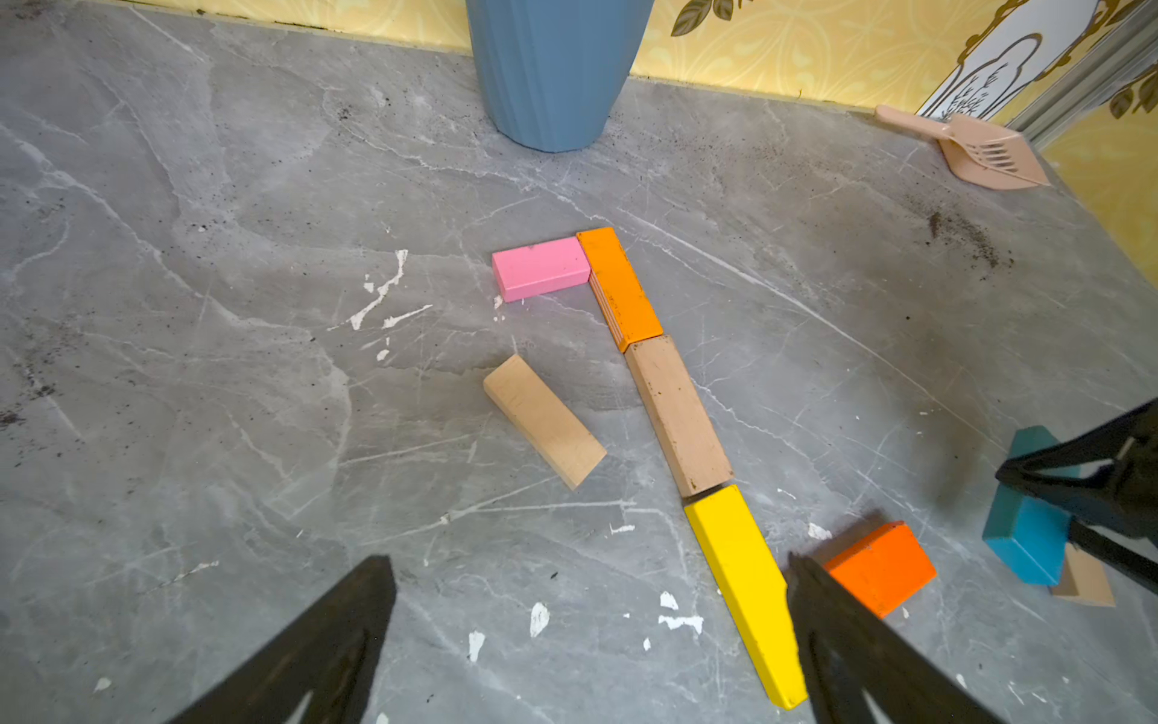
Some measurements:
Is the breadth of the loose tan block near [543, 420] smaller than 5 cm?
Yes
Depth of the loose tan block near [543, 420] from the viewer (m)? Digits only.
0.221
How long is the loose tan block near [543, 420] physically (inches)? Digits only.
2.9
